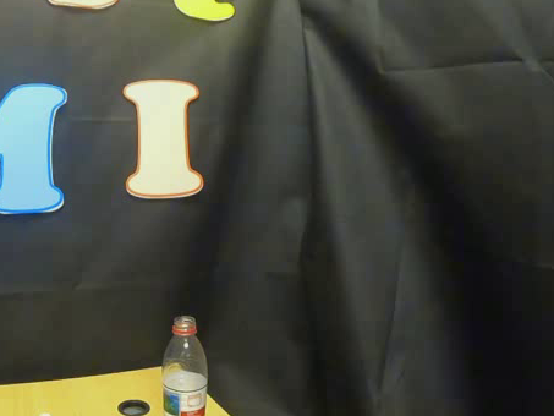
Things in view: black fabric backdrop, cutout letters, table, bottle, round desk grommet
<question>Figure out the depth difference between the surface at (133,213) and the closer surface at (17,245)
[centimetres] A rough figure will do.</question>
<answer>~14 cm.</answer>
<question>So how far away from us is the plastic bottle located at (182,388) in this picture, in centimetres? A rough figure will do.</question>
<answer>~44 cm.</answer>
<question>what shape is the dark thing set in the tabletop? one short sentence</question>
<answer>It's round, like a ring.</answer>
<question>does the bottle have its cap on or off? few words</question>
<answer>Cap is off</answer>
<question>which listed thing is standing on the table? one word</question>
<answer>Bottle</answer>
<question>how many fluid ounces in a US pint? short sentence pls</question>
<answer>A US pint is 16 US fluid ounces.</answer>
